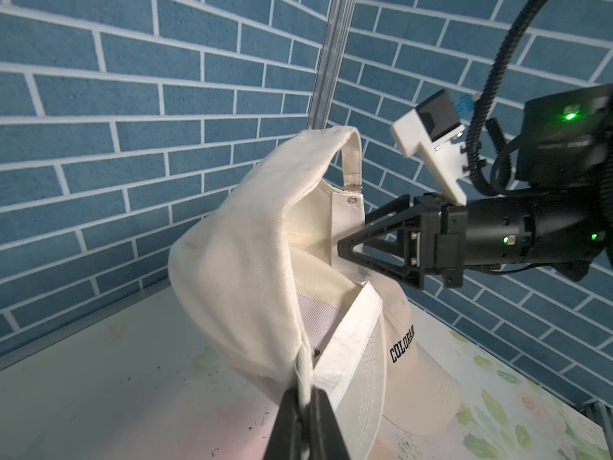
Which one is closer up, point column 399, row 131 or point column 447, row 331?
Point column 399, row 131
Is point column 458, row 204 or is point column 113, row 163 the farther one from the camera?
Point column 113, row 163
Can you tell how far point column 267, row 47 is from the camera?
17.7 inches
